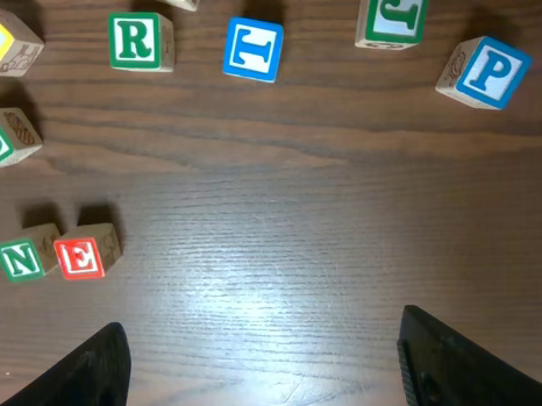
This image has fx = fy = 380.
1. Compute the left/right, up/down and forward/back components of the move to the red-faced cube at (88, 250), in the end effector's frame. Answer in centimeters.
Left by 11.1 cm, down by 6.0 cm and forward by 14.5 cm.
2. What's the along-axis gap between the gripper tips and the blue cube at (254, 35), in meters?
0.155 m.
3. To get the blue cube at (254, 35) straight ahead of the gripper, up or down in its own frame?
Up.
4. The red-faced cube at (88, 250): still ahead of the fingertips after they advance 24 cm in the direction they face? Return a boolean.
False
